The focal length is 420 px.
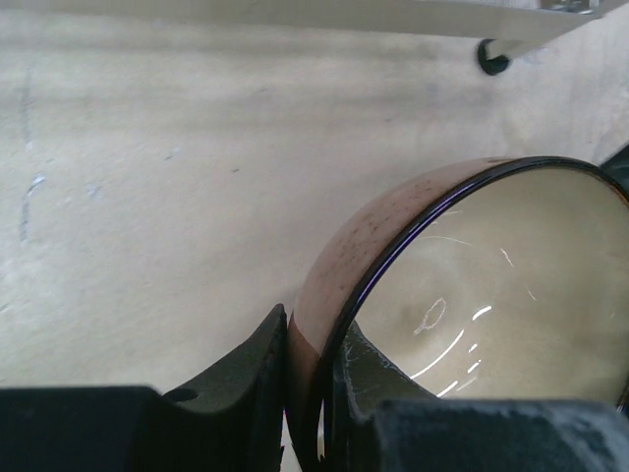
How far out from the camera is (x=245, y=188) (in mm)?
210

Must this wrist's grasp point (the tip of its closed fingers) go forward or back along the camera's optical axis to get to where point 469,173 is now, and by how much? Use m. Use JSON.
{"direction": "back", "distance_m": 0.042}

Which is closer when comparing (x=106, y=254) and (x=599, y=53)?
(x=106, y=254)

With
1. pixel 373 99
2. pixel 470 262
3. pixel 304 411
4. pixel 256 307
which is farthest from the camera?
pixel 373 99

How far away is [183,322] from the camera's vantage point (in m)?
0.202

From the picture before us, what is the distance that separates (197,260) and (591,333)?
17.0 centimetres

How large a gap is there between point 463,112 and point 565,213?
0.131 m

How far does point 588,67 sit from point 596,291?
22.2cm

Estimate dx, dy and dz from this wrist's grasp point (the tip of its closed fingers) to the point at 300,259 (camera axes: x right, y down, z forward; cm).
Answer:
(-0.7, -1.4, 7.3)

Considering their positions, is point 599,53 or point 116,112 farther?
point 599,53

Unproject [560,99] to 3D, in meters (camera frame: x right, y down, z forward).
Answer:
(0.172, -0.095, 0.284)

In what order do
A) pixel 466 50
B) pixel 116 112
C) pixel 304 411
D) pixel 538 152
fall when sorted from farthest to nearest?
pixel 538 152 > pixel 466 50 > pixel 116 112 > pixel 304 411

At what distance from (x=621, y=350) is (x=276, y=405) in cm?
13.2

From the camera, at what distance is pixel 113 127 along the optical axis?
189mm

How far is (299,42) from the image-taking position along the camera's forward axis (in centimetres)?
21.8

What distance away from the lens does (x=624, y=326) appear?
14.5 cm

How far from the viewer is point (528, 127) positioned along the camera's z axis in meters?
0.274

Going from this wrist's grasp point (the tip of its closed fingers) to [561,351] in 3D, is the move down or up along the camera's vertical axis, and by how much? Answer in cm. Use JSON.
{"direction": "down", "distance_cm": 1.9}

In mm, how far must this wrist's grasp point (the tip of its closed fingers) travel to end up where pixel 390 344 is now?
37

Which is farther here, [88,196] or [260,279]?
[260,279]

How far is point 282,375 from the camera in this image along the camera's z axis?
0.104 meters

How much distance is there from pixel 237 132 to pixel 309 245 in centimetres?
6.7

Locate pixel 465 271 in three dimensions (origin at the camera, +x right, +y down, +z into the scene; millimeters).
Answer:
(62, 15, 170)

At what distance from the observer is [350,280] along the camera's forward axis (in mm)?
95

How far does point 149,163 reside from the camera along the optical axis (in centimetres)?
19.5

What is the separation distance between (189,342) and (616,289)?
0.180 m

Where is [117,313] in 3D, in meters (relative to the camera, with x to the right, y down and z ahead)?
(-0.088, 0.034, 0.192)
